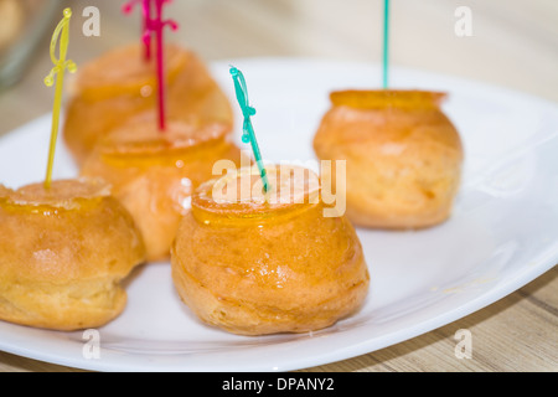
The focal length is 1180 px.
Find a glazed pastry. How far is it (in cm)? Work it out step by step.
Position in the image: (268, 256)
Edge pixels: (179, 236), (367, 281)
Size in pixels = √((367 − 179)² + (281 − 236)²) = 193 px
Real size ≈ 5.2 cm
Distance = focal length × real size ÷ size in pixels = 1180 × 5.2 ÷ 193 = 31.8 cm
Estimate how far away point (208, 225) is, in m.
0.325
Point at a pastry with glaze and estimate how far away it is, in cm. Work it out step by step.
Position in the image: (393, 156)
Edge pixels: (342, 91), (443, 221)
Size in pixels = √((443 − 342)² + (221 − 91)²) = 165 px
Real size ≈ 5.1 cm
Distance = focal length × real size ÷ size in pixels = 1180 × 5.1 ÷ 165 = 36.5 cm
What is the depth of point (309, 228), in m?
0.321
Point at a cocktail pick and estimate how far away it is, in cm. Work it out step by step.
Position in the image: (58, 83)
Edge pixels: (48, 187), (66, 9)
Size in pixels = √((66 − 48)² + (187 − 9)²) = 179 px
Real size ≈ 5.0 cm
Distance = focal length × real size ÷ size in pixels = 1180 × 5.0 ÷ 179 = 33.0 cm
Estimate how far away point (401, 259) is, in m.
0.356
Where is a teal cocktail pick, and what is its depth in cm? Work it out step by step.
Position in the image: (248, 123)
Edge pixels: (234, 67), (265, 191)
Size in pixels = √((265 − 234)² + (191 − 67)²) = 128 px
Real size ≈ 3.4 cm
Distance = focal length × real size ÷ size in pixels = 1180 × 3.4 ÷ 128 = 31.3 cm
